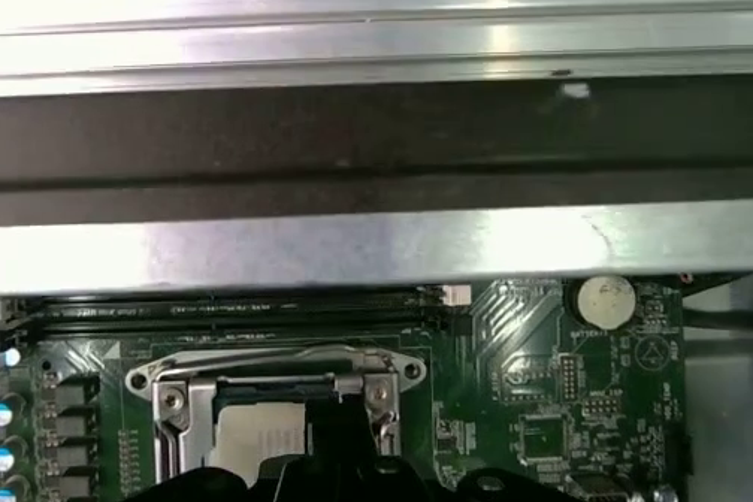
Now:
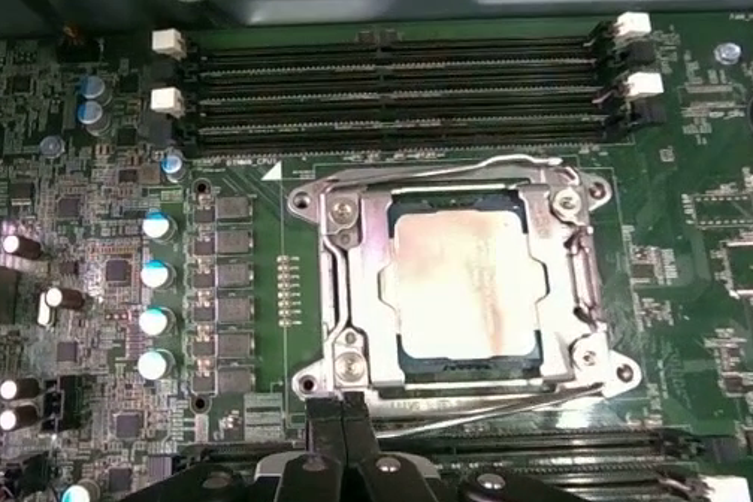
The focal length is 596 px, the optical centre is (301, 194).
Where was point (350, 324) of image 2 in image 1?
hidden
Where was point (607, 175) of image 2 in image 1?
[425, 355]
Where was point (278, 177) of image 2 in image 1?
[117, 356]
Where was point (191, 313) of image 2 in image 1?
[43, 480]
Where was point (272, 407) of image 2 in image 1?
out of view
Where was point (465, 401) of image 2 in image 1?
out of view
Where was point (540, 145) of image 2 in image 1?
[364, 327]
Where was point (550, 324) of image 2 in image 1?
hidden
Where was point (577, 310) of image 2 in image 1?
hidden
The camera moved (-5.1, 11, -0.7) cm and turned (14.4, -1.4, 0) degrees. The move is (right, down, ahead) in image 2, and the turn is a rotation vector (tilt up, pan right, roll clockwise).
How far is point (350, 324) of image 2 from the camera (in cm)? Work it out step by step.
In image 1: hidden, so can't triangulate
Depth by eye ≈ 17.6 cm
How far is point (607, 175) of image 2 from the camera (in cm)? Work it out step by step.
In image 1: (425, 355)
Lens distortion: small
Without the rotation = (425, 355) rotated by (-14.4, 1.4, 0) degrees = (455, 533)
Parallax in y = 533 - 175 = 358 px
Pixels from centre = 533 - 194 = 339 px
Depth = (focal length * move down - pixels from centre * move ahead) / parallax = (596 * 11 - 339 * (-0.7)) / 358 = (6556 - (-237.3)) / 358 = 6793.3 / 358 = 19.0 cm
